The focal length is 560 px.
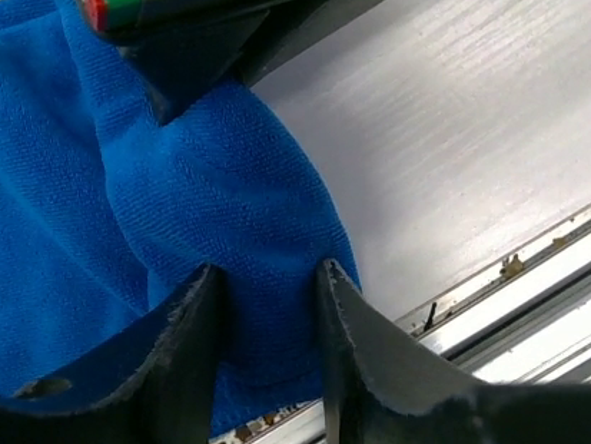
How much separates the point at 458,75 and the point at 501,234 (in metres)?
0.05

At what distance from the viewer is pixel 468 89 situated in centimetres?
16.8

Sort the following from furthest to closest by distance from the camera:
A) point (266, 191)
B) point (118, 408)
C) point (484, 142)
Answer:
1. point (484, 142)
2. point (266, 191)
3. point (118, 408)

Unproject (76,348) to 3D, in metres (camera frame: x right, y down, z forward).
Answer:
(-0.069, 0.040, 0.179)

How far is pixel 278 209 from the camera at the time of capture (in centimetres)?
14.4

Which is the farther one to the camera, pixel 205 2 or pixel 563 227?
pixel 563 227

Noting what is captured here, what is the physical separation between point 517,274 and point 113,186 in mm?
117

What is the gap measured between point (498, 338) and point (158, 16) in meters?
0.14

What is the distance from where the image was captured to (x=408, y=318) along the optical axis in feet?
0.55

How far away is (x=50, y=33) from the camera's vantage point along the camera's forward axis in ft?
0.59

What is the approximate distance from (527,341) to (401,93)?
0.08m

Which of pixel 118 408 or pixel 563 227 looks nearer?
pixel 118 408

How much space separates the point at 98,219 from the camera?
0.17 m

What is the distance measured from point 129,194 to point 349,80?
0.08 meters

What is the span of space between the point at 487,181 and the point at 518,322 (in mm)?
42

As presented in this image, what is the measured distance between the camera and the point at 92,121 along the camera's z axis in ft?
0.56

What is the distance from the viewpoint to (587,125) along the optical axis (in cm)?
16.1

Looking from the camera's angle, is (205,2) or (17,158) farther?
(17,158)

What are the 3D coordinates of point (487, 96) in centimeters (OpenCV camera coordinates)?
(5.8, -3.8, 16.7)

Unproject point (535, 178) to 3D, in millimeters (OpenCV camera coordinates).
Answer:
(70, -13, 163)

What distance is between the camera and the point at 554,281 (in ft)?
0.53

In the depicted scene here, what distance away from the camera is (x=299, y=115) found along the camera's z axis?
17.8cm

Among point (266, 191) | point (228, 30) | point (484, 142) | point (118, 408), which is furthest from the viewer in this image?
point (484, 142)
